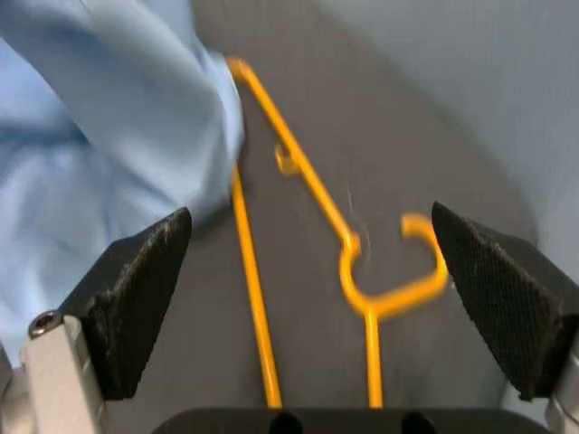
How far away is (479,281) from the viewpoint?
0.094 m

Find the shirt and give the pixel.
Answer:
(109,136)

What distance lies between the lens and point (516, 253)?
3.35 inches

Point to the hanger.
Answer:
[347, 250]

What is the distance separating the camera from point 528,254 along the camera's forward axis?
0.283 feet

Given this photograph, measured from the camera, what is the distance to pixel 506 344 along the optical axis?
0.084 m

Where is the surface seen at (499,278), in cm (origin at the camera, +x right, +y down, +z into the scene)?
(6.3, 1.3, 8.6)

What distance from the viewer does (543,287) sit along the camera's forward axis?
0.240ft

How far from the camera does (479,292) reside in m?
0.094

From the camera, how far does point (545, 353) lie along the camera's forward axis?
2.82 inches

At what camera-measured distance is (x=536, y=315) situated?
0.074 meters

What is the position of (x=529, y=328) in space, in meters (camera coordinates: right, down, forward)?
(0.064, 0.022, 0.076)
